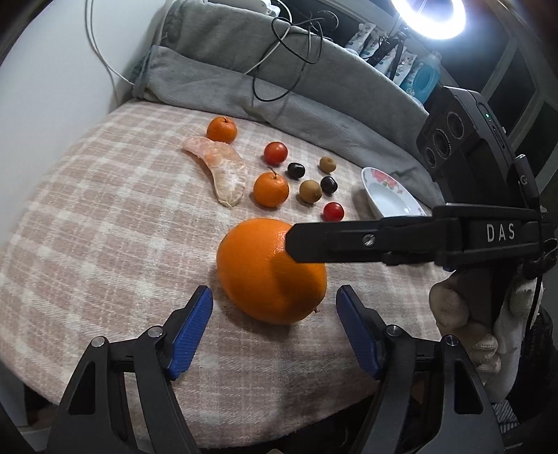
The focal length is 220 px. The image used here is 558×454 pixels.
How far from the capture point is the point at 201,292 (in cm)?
10.4

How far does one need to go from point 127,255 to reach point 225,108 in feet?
0.94

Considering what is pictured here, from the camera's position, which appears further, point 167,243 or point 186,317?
point 167,243

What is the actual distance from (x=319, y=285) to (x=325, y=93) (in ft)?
1.25

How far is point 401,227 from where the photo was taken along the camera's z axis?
0.07m

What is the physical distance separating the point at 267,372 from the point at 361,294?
122 mm

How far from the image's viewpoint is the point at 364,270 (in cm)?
21.8

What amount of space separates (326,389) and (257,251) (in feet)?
0.39

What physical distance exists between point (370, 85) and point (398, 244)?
412 millimetres

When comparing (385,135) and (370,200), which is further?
(385,135)

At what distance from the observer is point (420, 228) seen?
60 millimetres

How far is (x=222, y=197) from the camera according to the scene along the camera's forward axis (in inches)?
7.71

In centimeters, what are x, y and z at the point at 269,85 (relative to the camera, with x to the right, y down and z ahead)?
(-1.0, -25.8, 31.6)

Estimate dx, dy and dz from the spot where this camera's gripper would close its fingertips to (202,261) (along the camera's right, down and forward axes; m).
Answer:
(-0.055, -0.012, 0.023)

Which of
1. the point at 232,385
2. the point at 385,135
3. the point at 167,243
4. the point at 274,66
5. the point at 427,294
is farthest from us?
the point at 385,135

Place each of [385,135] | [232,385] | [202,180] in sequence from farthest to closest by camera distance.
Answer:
[385,135], [202,180], [232,385]

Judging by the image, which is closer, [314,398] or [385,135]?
[314,398]

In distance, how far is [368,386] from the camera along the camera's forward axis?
13.4cm

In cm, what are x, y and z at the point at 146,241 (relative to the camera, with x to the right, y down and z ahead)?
(-9.8, 0.7, 14.3)

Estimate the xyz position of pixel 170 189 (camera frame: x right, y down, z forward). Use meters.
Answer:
(-0.098, -0.039, 0.181)

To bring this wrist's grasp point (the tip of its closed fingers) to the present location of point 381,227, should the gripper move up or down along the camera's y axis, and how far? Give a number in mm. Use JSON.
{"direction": "up", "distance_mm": 36}

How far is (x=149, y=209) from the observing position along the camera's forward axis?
0.524 ft

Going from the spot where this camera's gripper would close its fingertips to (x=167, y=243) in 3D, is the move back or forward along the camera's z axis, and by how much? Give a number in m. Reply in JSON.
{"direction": "forward", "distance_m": 0.019}

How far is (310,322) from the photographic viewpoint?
15.6 cm

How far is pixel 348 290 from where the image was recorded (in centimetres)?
10.7

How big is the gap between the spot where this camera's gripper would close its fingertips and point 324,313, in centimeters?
6.3

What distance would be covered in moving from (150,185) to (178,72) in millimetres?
246
